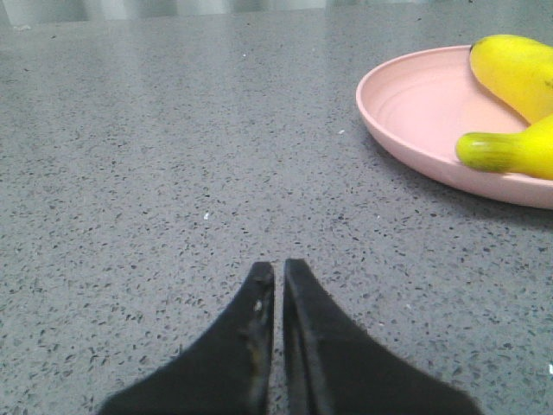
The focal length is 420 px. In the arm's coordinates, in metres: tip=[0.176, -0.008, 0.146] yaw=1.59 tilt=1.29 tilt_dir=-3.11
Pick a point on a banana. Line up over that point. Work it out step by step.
Banana: pixel (518, 79)
Where the gripper would land: (274, 390)
Offset right in the image: about 0.148 m
Offset up in the image: about 0.179 m
Image right, in the arm's axes = (cos(yaw), sin(yaw)) = (cos(1.59), sin(1.59)) = (-0.019, 1.000)
Image up, in the arm's axes = (-sin(yaw), cos(yaw)) = (-1.000, -0.019)
Move = offset right * image right + offset up * image up = 0.148 * (-0.019, 1.000) + 0.179 * (-1.000, -0.019) = (-0.182, 0.145) m
Target = tip + move = (0.176, -0.008) + (-0.182, 0.145) = (-0.006, 0.137) m
Distance to move = sqrt((-0.182)^2 + 0.145^2) = 0.233 m
Lined up to begin with (within 0.02 m)? 0.233 >= 0.02, so no
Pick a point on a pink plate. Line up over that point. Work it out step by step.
Pink plate: pixel (416, 96)
Where the gripper would land: (274, 390)
Offset right in the image: about 0.102 m
Offset up in the image: about 0.219 m
Image right, in the arm's axes = (cos(yaw), sin(yaw)) = (cos(1.59), sin(1.59)) = (-0.019, 1.000)
Image up, in the arm's axes = (-sin(yaw), cos(yaw)) = (-1.000, -0.019)
Move = offset right * image right + offset up * image up = 0.102 * (-0.019, 1.000) + 0.219 * (-1.000, -0.019) = (-0.221, 0.098) m
Target = tip + move = (0.176, -0.008) + (-0.221, 0.098) = (-0.045, 0.090) m
Distance to move = sqrt((-0.221)^2 + 0.098^2) = 0.242 m
Lined up to begin with (within 0.02 m)? 0.242 >= 0.02, so no
